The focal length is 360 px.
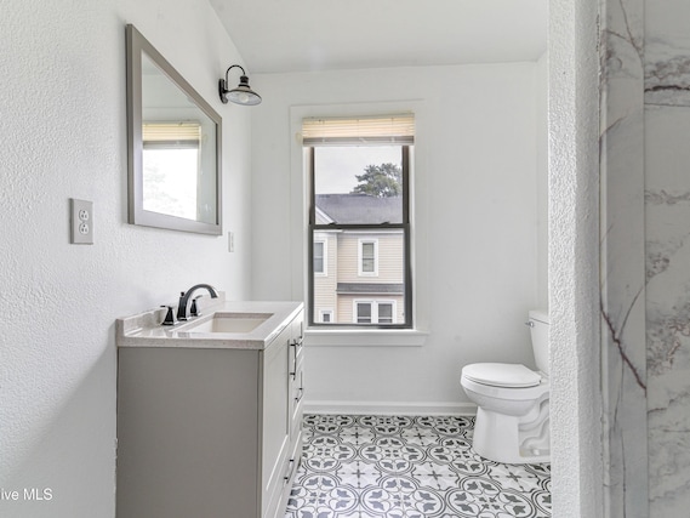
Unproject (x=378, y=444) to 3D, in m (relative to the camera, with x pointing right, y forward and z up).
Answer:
(0.19, 2.09, -1.08)

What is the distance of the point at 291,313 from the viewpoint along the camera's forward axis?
1497mm

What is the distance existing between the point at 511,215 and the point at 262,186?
69.1 inches

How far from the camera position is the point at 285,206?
257 centimetres

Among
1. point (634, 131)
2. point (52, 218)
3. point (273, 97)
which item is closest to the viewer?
point (634, 131)

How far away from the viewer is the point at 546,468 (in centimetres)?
190

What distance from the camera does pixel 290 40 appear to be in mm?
2166

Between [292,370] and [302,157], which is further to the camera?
[302,157]

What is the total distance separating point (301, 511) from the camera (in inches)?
60.4

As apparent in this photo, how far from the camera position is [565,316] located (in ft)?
2.03

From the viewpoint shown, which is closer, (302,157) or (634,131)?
(634,131)

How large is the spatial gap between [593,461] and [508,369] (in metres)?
1.75

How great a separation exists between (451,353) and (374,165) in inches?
56.8

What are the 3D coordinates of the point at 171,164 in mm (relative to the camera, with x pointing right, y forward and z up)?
(-694, 1391, 377)

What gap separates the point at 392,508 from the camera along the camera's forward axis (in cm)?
157

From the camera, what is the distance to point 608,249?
54 cm

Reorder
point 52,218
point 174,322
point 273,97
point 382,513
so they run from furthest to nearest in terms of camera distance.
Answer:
point 273,97
point 382,513
point 174,322
point 52,218

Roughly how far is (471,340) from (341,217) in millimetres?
1255

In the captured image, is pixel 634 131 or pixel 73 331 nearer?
pixel 634 131

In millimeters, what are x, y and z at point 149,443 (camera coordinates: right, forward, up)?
(-581, 1033, -547)

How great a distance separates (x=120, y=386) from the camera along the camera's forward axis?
105 cm

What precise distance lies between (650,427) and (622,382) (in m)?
0.08

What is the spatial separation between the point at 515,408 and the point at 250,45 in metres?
2.62
